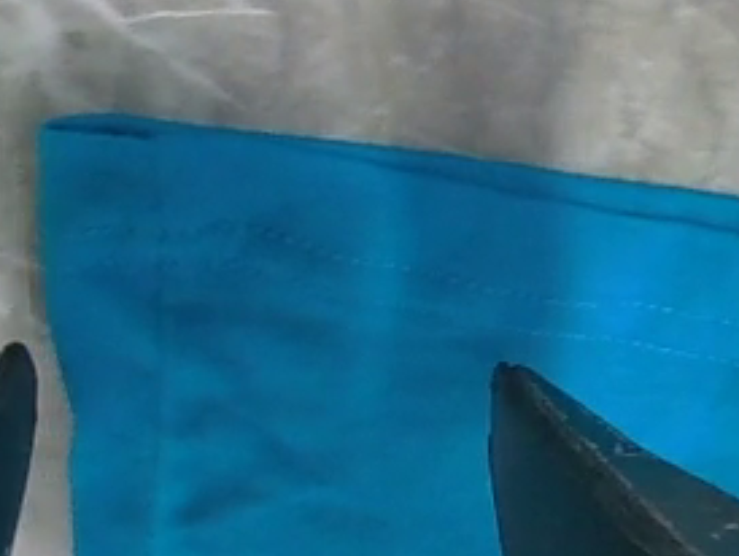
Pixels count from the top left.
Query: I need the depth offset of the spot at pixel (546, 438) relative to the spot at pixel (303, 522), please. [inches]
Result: around -2.4 inches
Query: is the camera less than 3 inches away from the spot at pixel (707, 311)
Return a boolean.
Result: false
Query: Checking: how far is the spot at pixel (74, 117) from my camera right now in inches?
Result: around 5.4 inches
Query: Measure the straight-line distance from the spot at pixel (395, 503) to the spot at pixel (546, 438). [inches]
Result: around 2.5 inches
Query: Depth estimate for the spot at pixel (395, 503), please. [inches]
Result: around 6.9 inches
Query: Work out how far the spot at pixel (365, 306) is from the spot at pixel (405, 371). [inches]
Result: around 0.5 inches
